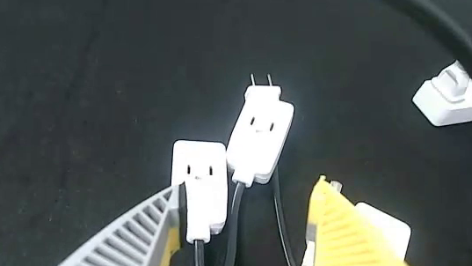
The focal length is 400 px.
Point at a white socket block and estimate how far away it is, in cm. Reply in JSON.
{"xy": [199, 181], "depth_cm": 20.9}
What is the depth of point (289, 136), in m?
0.26
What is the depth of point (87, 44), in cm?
29.3
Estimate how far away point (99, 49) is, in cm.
29.1
